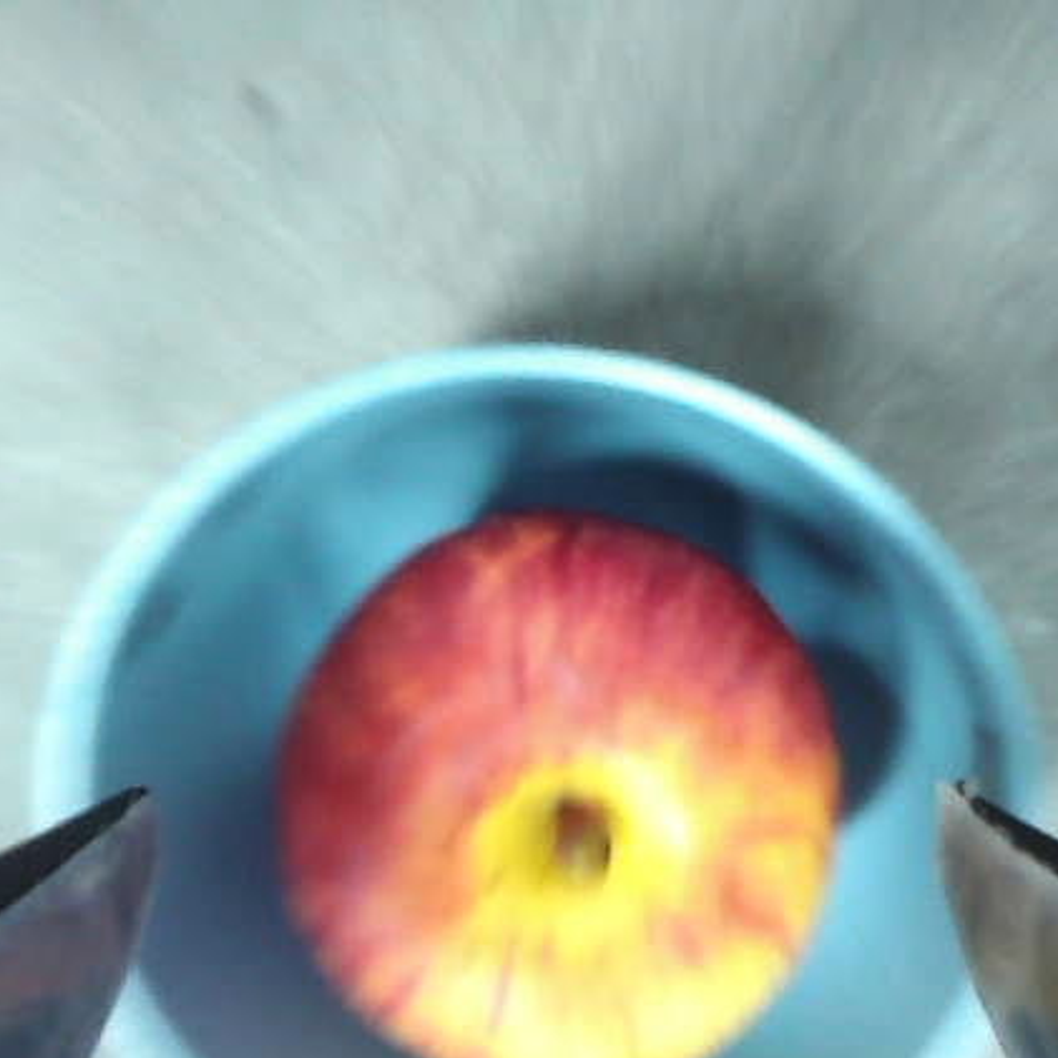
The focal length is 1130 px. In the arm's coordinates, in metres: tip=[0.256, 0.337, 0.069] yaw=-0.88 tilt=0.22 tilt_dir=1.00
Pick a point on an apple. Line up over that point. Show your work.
Apple: pixel (561, 805)
Where the gripper would land: (561, 818)
Offset right in the picture ≈ 0.000 m
Offset up in the picture ≈ 0.001 m
Picture right, in the arm's axes = (cos(yaw), sin(yaw)) = (cos(-0.88), sin(-0.88)) = (0.637, -0.771)
Picture up, in the arm's axes = (-sin(yaw), cos(yaw)) = (0.771, 0.637)
Move = offset right × picture right + offset up × picture up = 0.000 × (0.637, -0.771) + 0.001 × (0.771, 0.637) = (0.001, 0.001) m
Target = tip + move = (0.256, 0.337) + (0.001, 0.001) = (0.257, 0.338) m
Distance to move = √(0.001² + 0.001²) = 0.001 m
Already lined up (within 0.02 m)? 0.001 < 0.02, so yes
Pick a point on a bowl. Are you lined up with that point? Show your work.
Bowl: pixel (169, 682)
Where the gripper would land: (561, 818)
Offset right in the picture ≈ -0.053 m
Offset up in the picture ≈ 0.011 m
Picture right, in the arm's axes = (cos(yaw), sin(yaw)) = (cos(-0.88), sin(-0.88)) = (0.637, -0.771)
Picture up, in the arm's axes = (-sin(yaw), cos(yaw)) = (0.771, 0.637)
Move = offset right × picture right + offset up × picture up = -0.053 × (0.637, -0.771) + 0.011 × (0.771, 0.637) = (-0.025, 0.048) m
Target = tip + move = (0.256, 0.337) + (-0.025, 0.048) = (0.231, 0.385) m
Distance to move = √((-0.025)² + 0.048²) = 0.054 m
Lined up (within 0.02 m)? 0.054 ≥ 0.02, so no
